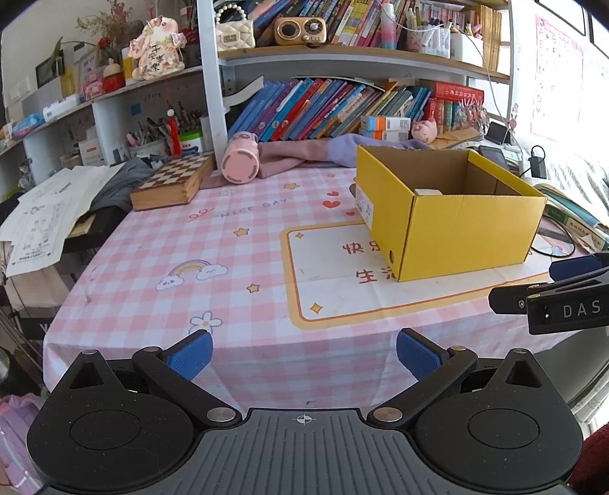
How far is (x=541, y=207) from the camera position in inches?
11.84

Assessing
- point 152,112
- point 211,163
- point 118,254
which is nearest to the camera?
point 118,254

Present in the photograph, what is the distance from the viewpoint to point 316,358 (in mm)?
296

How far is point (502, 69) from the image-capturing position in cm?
63.0

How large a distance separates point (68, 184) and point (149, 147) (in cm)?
30.6

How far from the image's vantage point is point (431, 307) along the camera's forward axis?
0.310 metres

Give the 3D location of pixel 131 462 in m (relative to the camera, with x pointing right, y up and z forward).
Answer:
(-0.035, -0.040, 0.039)

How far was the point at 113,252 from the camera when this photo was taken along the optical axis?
17.18 inches

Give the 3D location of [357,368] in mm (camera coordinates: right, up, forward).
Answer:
(60, -124, 316)

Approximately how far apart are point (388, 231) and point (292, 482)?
0.350 m

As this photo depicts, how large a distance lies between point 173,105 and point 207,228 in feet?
2.217

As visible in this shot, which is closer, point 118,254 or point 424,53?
point 118,254

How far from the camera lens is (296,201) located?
546 mm

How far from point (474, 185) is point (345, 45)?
0.503 m

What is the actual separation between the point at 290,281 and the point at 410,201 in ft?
0.574

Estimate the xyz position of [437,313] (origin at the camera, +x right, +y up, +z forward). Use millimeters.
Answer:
(153, -59, 303)

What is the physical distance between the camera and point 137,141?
79.3 centimetres

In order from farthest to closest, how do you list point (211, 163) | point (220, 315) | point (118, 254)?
point (211, 163) > point (118, 254) > point (220, 315)

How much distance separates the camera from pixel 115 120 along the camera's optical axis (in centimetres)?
73.8

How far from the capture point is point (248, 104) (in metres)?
0.729

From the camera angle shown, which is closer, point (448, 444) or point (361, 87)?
point (448, 444)

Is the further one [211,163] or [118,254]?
[211,163]

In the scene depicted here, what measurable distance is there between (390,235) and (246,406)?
309mm
